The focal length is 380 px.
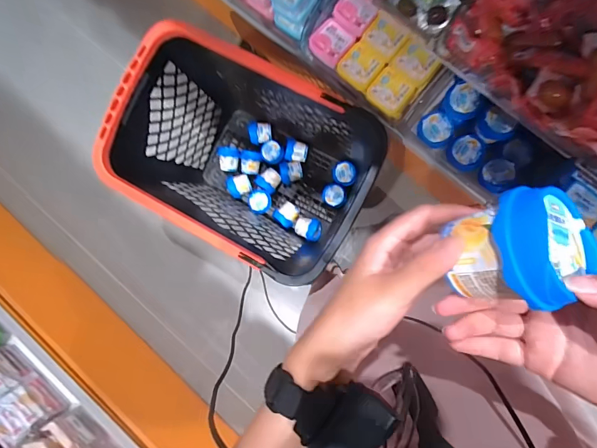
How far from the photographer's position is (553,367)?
0.249 meters

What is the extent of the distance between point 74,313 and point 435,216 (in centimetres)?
129.3

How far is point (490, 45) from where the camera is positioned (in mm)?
444

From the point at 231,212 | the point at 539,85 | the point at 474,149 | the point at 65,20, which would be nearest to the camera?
the point at 539,85

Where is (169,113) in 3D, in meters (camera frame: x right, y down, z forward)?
(-0.330, -0.283, 0.975)

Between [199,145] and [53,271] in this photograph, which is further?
[53,271]

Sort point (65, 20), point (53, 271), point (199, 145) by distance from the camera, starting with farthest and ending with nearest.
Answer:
point (65, 20) → point (53, 271) → point (199, 145)

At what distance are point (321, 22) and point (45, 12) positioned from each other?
4.047 feet

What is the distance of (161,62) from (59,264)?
0.876 metres

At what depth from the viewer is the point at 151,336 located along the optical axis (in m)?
1.322

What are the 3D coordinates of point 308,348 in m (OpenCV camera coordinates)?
(0.007, 0.087, 0.265)

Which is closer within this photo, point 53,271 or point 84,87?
point 53,271

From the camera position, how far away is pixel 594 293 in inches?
7.61

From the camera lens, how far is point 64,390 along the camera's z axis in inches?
40.96

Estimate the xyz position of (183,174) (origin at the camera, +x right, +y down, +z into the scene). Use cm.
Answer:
(-34.8, -14.8, 114.7)

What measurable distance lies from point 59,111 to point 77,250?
1.809 ft

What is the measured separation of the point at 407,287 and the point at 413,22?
1.425 feet

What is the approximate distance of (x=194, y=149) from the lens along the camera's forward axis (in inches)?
45.71

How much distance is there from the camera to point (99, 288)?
4.627ft

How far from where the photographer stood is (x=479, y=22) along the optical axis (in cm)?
45.3

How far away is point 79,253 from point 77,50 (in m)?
0.788

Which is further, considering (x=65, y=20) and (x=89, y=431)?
(x=65, y=20)

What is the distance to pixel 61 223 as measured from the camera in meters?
1.485
